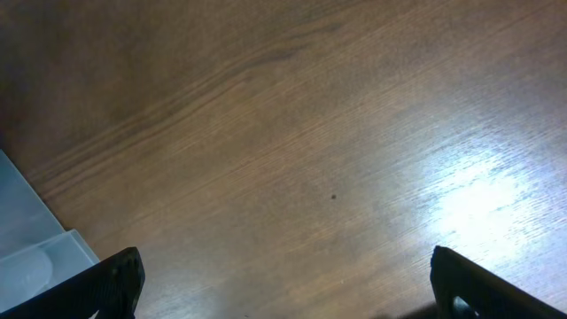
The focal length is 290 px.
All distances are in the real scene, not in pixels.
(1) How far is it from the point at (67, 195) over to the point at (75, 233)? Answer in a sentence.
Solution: From the point at (67, 195) to the point at (75, 233) it is 46 millimetres.
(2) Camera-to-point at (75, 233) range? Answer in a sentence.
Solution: Measured from the camera, the point at (75, 233) is 331 millimetres away.
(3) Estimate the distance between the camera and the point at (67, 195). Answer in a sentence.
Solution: The range from the camera to the point at (67, 195) is 323 millimetres.
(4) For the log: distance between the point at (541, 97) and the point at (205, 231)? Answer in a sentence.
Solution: The point at (205, 231) lies at a distance from the point at (541, 97) of about 365 millimetres.
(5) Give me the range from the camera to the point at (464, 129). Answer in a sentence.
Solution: The point at (464, 129) is at a depth of 282 millimetres.
